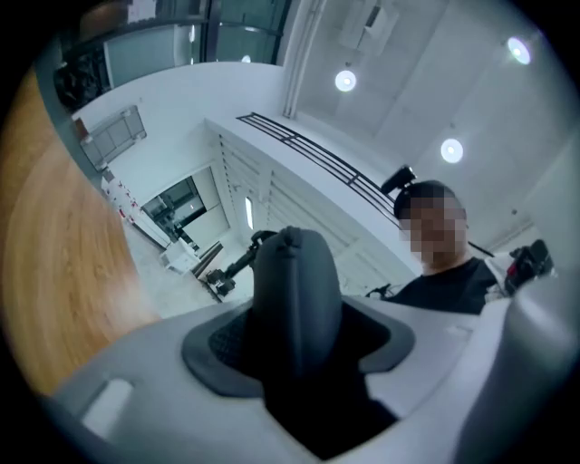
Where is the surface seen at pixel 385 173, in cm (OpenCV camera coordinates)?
(225.7, -141.5, 296.6)

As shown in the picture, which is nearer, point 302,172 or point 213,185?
point 302,172

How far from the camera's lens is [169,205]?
2852 millimetres

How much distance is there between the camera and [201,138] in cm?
224.3

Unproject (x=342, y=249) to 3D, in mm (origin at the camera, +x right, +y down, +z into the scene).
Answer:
(767, 345, 2218)

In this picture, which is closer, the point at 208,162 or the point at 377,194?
the point at 377,194

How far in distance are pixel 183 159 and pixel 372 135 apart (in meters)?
4.321

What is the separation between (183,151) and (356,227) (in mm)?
3496

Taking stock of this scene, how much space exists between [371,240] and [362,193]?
77.6 centimetres

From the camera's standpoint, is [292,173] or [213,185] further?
[213,185]

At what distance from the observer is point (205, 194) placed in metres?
3.574

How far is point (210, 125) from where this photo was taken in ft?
6.869

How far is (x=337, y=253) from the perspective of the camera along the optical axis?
92.11 inches

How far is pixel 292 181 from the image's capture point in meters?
1.768

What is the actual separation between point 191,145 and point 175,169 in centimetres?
62.5

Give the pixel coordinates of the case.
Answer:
(294, 291)

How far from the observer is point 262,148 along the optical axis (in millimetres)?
1781

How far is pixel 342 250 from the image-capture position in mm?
2224
